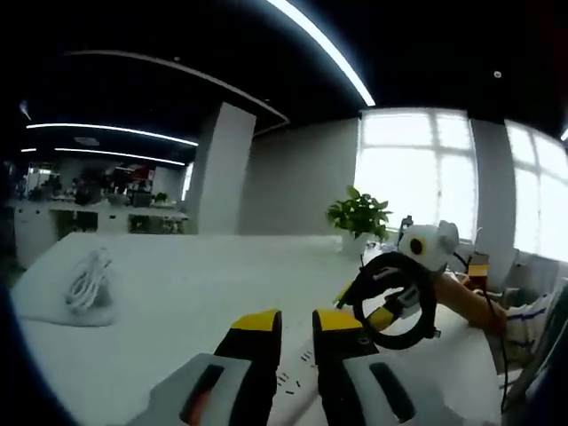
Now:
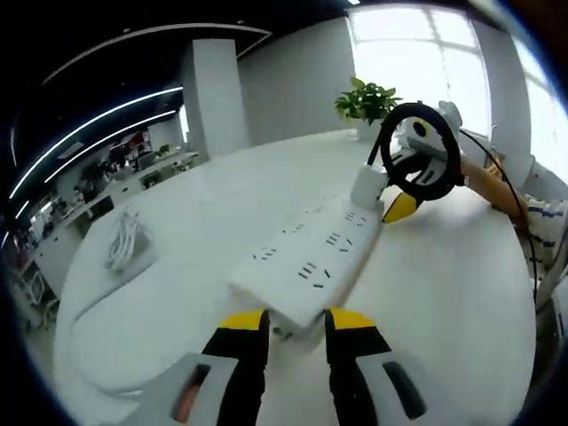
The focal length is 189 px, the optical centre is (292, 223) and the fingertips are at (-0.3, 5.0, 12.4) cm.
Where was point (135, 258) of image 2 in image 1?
[93, 310]
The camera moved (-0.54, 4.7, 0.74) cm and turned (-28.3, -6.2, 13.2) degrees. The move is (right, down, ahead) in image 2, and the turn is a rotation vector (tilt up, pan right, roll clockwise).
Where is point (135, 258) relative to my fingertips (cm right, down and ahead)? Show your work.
In image 1: (93, 310)
Lens distortion: too large to triangulate
Estimated depth ≈ 21.2 cm
Right of the camera ≈ -24.5 cm
Down from the camera ≈ 5.4 cm
From the fingertips = (right, down, depth) - fingertips = (-24.5, 5.4, 21.2) - (-0.3, 5.0, 12.4) = (-24.2, 0.4, 8.8) cm
Would closing now pinch that exact spot? no
